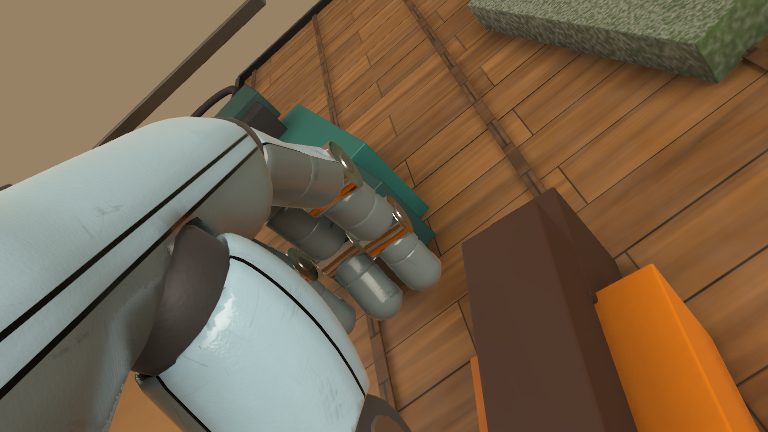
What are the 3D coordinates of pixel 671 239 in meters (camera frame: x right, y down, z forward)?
(0.230, 0.019, 0.554)

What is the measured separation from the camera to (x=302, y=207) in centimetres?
19.7

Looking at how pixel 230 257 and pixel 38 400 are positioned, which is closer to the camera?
pixel 38 400

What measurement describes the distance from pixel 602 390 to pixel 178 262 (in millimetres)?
285

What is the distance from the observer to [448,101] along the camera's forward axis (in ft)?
3.229

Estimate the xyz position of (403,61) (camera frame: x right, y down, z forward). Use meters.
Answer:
(0.034, -0.269, 1.204)

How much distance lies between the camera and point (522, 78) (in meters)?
0.884

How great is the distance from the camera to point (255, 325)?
10.5cm

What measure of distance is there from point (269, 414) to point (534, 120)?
735 millimetres

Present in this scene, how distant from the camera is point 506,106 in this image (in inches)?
34.08

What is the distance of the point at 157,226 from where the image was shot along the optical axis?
0.101 metres

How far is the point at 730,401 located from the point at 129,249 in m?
0.381

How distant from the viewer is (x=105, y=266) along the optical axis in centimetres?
8.6

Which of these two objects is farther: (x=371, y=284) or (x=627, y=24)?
(x=627, y=24)

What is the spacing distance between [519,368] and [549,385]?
0.024 m

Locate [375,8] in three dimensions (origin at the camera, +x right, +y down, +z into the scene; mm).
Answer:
(-19, -457, 1526)

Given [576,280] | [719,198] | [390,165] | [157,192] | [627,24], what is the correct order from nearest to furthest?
[157,192] → [576,280] → [719,198] → [627,24] → [390,165]

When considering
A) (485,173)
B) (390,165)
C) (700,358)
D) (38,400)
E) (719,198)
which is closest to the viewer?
(38,400)

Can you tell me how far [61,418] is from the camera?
6.8 cm

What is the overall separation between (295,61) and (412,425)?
1240 millimetres

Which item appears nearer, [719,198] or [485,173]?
[719,198]

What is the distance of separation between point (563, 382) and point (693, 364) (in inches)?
3.21

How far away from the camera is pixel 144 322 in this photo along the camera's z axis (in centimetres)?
9.3
